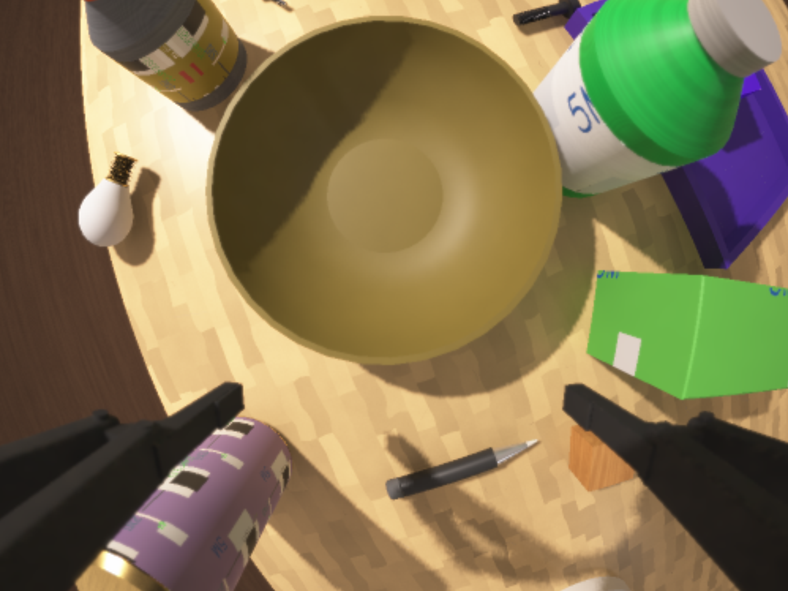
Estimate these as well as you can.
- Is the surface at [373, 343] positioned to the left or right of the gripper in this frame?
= left
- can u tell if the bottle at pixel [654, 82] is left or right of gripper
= right
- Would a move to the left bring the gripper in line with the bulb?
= yes
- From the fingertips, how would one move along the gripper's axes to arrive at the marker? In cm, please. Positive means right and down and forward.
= 2.7, 6.7, 6.9
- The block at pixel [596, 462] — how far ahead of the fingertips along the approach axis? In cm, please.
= 5.0
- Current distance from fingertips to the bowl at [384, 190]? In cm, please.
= 11.2
